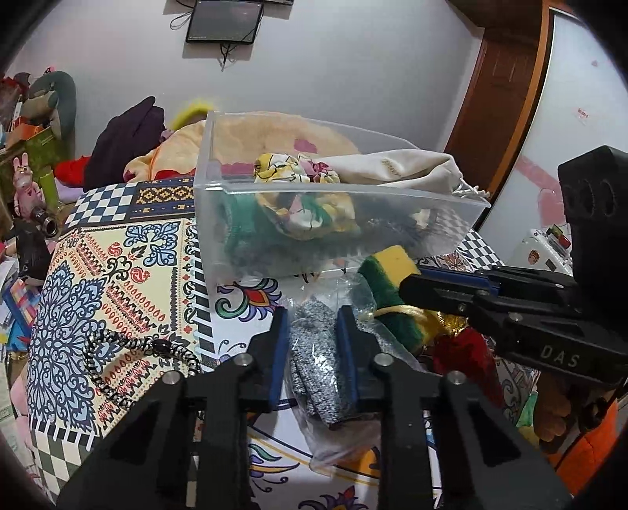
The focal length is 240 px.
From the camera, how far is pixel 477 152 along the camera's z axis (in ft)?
5.386

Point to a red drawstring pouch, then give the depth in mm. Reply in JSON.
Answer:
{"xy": [462, 349], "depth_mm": 115}

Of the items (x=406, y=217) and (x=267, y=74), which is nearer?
(x=406, y=217)

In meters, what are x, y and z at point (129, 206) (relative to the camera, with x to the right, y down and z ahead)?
(-0.182, -0.046, 0.183)

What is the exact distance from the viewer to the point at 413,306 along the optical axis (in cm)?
12.5

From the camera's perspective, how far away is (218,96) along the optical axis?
115.2cm

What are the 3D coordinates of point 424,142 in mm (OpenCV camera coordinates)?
(1055, -1066, 1962)

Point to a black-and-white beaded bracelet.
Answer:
(130,353)

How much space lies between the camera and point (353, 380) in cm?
7.2

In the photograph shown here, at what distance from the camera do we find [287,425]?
0.319 feet

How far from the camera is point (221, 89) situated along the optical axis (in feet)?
3.697

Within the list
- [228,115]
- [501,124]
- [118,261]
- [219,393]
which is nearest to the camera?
[219,393]

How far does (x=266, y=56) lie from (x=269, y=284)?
1540 mm

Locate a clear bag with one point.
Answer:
(317,353)

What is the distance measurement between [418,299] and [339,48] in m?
1.729

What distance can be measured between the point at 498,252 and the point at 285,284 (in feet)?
4.690

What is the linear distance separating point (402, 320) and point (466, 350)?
4.8cm

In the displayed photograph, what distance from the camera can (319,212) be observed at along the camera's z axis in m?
0.131

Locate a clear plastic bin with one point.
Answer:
[353,196]

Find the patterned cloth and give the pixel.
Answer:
(97, 294)

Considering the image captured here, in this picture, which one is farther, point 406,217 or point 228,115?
point 228,115

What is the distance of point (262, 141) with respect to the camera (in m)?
0.236
